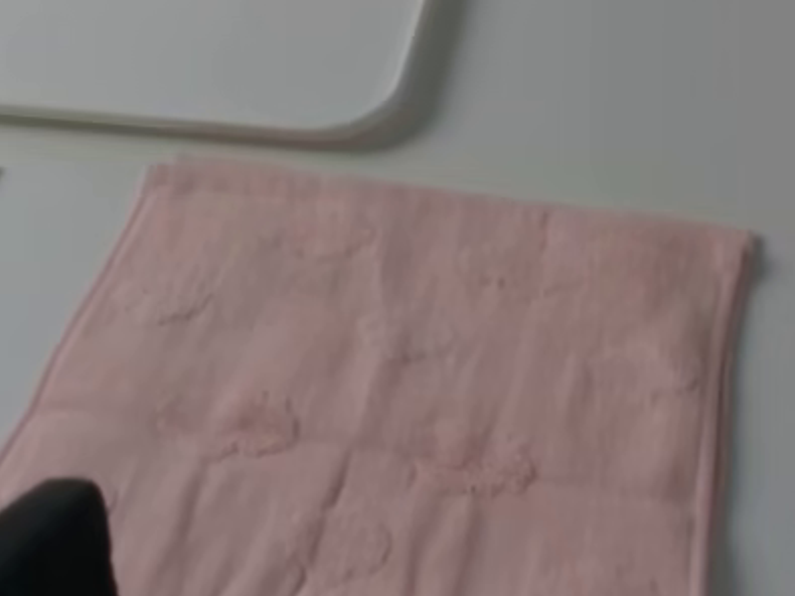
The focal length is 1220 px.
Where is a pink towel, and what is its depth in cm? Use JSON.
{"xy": [393, 429], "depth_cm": 41.6}
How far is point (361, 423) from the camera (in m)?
0.417
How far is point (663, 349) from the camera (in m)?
0.434
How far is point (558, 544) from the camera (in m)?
0.388
